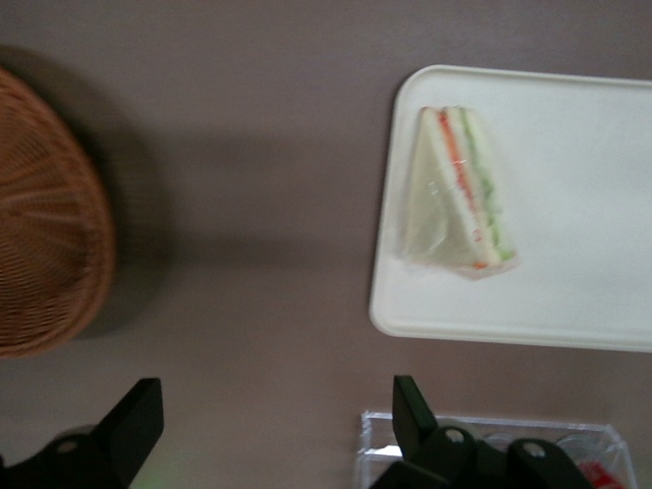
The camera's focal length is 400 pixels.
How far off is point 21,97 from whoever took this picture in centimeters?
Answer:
30 cm.
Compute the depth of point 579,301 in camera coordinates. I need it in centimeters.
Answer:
42 cm.
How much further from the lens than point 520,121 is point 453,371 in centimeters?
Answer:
10 cm.
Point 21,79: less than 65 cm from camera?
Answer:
Yes.
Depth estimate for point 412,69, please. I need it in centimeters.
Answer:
34 cm.
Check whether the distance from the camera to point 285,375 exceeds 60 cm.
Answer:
No.
